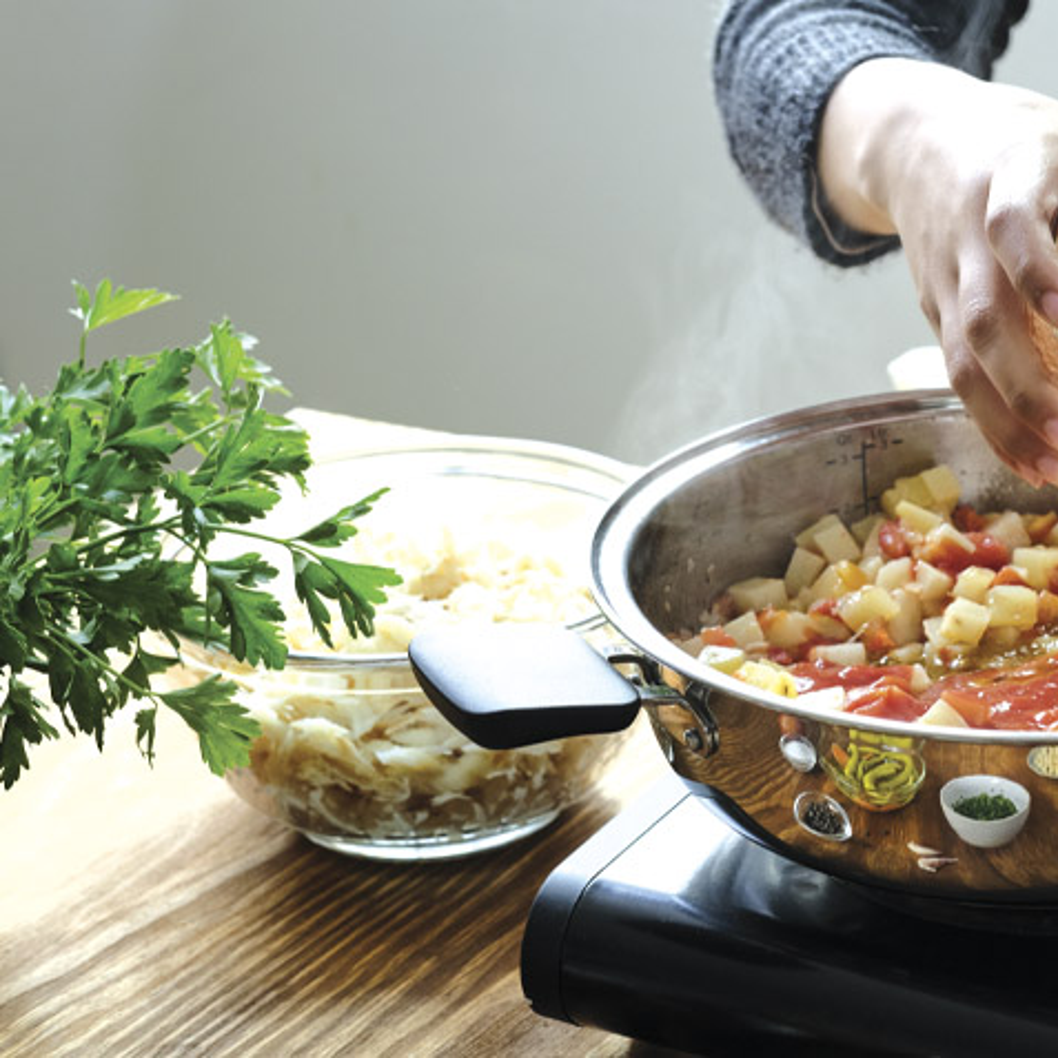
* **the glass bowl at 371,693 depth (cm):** 88.0
